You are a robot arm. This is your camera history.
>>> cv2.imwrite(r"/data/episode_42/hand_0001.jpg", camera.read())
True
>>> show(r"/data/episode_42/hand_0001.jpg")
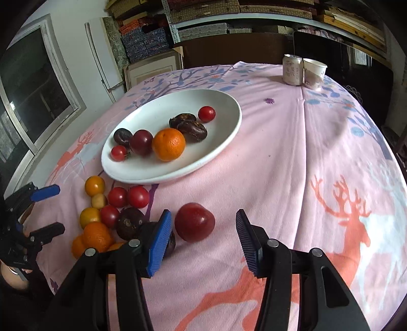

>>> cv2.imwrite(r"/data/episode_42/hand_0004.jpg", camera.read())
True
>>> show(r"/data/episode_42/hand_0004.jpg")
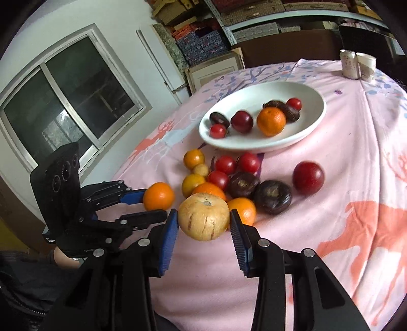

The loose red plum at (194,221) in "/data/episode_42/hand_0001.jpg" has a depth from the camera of 13 cm.
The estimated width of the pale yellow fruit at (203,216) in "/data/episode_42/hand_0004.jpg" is 4 cm.
